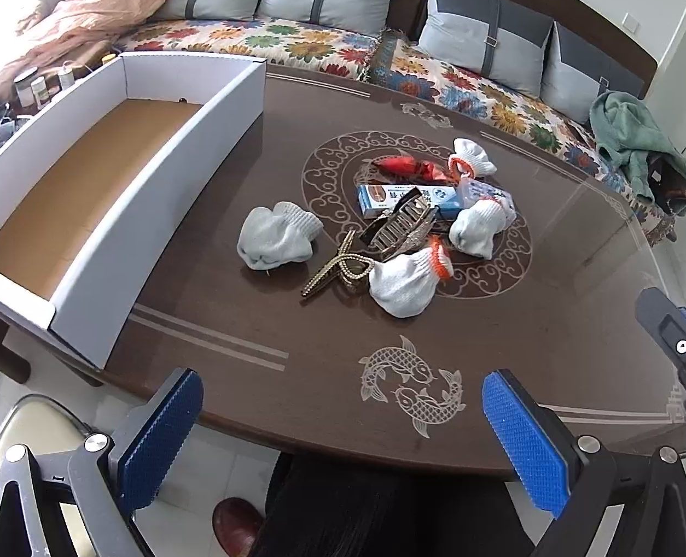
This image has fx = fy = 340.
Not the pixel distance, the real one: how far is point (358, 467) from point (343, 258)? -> 20.9 cm.
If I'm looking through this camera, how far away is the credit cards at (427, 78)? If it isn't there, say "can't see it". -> can't see it
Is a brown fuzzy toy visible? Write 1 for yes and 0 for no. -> 0
